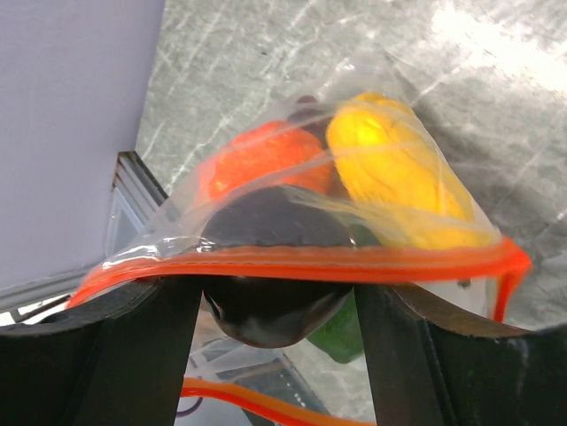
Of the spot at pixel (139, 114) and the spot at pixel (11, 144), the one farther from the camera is the spot at pixel (139, 114).
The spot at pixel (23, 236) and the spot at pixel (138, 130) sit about 26.9 cm from each other.
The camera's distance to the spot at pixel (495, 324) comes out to 6.9 cm.
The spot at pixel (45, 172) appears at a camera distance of 54.7 cm.
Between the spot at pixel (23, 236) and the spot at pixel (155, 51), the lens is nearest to the spot at pixel (155, 51).
